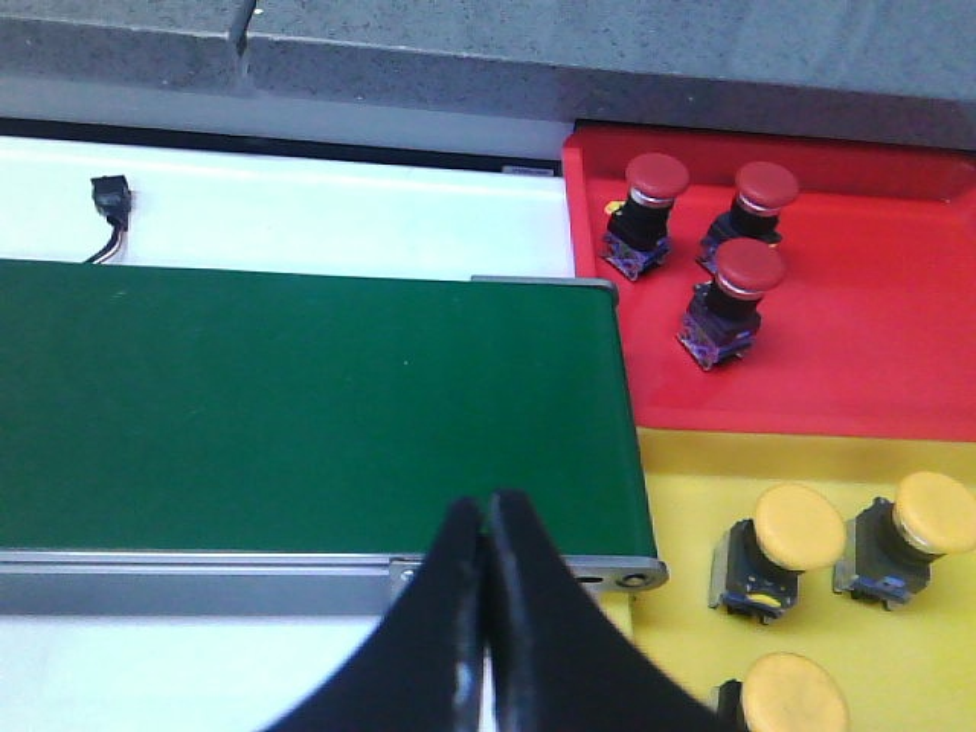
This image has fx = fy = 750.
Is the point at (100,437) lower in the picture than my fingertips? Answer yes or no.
No.
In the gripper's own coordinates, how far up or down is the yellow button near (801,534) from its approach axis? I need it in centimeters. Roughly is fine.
Move 11 cm down.
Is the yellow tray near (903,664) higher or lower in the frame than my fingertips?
In the frame, the yellow tray near (903,664) appears lower than the fingertips.
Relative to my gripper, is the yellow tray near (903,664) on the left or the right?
Right, as far as I can tell.
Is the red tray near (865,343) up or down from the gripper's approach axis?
Shift down.
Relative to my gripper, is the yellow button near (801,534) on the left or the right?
Right, as far as I can tell.
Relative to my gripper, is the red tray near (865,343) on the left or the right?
Right, as far as I can tell.
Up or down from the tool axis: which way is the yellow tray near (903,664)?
It's down in the gripper's frame.
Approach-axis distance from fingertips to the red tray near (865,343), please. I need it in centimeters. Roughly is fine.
About 35 cm, forward only.
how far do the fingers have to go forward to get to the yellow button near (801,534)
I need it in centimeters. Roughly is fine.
Still 17 cm.
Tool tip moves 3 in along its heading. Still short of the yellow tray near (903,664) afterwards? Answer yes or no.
Yes
